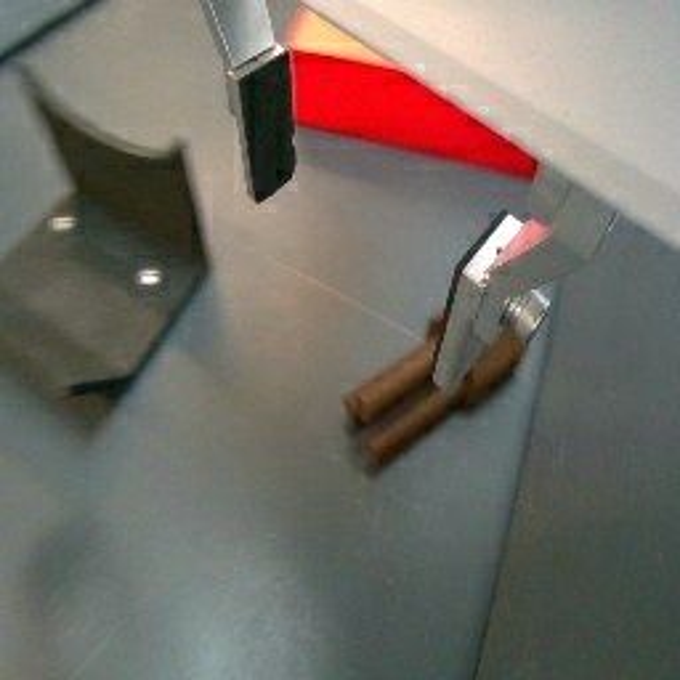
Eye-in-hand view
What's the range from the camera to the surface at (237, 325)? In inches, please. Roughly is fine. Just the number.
10
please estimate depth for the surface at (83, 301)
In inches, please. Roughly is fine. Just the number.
10
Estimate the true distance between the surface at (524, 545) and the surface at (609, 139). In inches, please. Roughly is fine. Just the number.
6
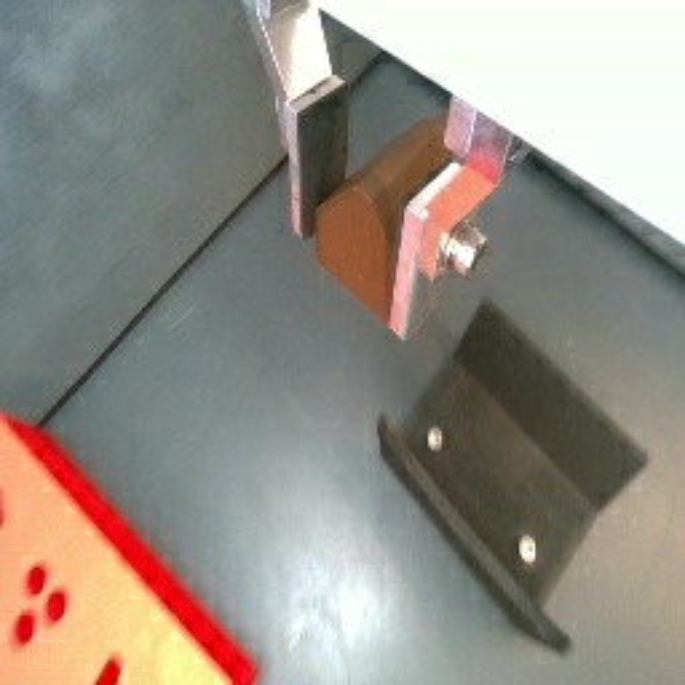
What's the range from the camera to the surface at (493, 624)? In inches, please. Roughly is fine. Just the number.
10
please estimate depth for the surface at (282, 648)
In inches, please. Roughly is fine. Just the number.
11
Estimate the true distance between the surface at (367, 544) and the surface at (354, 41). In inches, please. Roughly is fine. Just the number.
13
